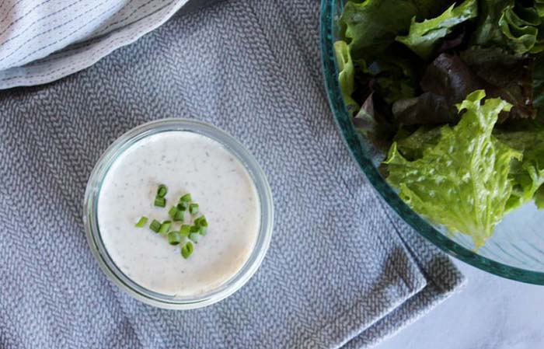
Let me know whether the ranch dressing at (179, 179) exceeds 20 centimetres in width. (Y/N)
N
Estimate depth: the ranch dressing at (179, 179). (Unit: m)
0.565 metres
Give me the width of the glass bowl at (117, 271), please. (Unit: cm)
9.2 centimetres
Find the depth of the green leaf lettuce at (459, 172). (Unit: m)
0.495 metres
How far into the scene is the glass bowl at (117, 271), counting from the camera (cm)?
56.1 centimetres
